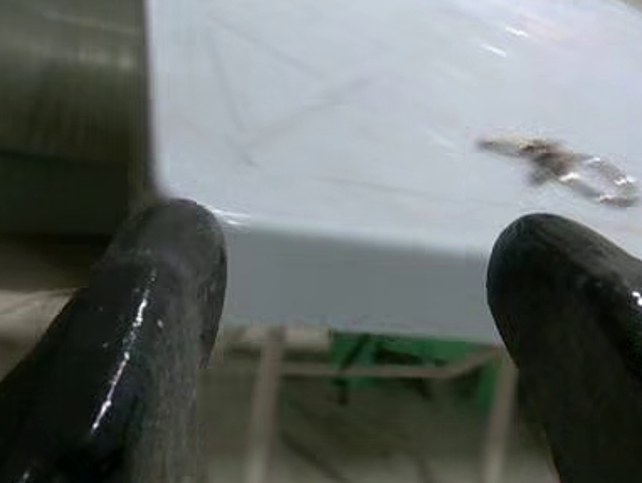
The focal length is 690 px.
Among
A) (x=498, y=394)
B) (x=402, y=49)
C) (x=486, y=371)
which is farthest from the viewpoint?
(x=486, y=371)

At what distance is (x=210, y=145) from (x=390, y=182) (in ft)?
0.248

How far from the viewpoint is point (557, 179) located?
333 mm

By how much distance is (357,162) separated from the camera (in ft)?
0.945

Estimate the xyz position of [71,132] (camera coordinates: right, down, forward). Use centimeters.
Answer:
(-38.1, -16.7, 101.9)

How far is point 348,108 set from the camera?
33.4cm

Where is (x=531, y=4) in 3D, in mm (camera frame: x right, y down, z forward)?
(246, -276, 770)

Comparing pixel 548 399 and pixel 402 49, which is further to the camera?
pixel 402 49

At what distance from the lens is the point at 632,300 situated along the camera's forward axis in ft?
0.238

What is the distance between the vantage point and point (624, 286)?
75mm

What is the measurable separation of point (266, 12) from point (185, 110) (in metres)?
0.181

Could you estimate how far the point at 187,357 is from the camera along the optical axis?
0.258ft

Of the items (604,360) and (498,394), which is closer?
(604,360)

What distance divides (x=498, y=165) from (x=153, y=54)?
0.576 feet

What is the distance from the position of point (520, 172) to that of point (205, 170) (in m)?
0.160

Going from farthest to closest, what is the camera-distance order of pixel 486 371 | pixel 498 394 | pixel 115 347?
1. pixel 486 371
2. pixel 498 394
3. pixel 115 347

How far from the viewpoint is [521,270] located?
95 mm

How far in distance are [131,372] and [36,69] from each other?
101.1 centimetres

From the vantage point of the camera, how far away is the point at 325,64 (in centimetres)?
38.0

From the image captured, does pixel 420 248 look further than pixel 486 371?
No

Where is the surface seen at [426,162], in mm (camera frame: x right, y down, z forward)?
(48, -36, 307)

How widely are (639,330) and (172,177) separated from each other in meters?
0.191

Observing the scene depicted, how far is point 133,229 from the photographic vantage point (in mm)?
89
